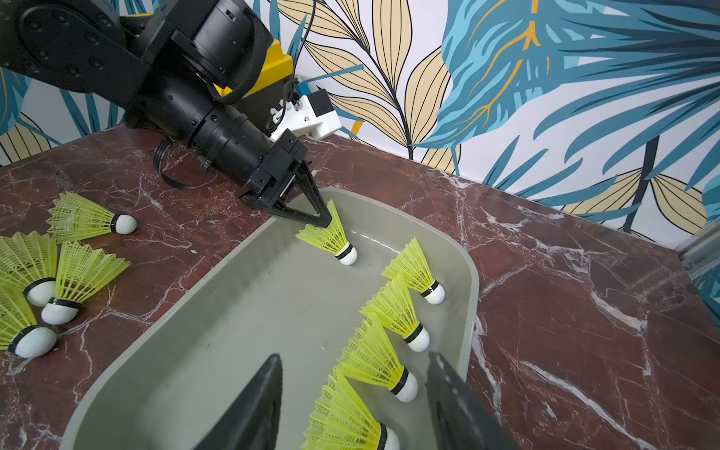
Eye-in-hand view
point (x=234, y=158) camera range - 9.3 in
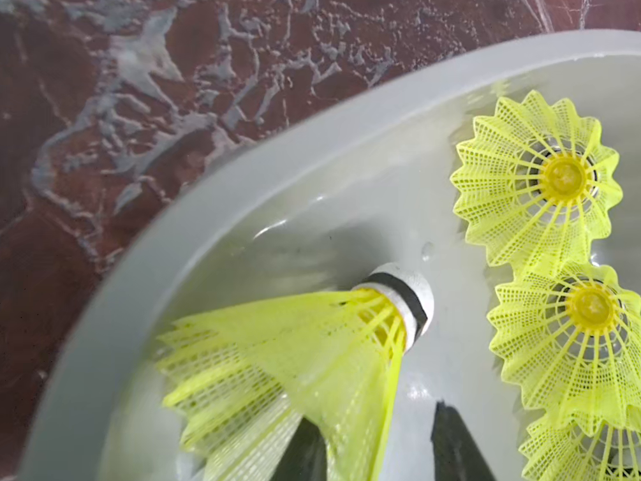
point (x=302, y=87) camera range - 5.7 in
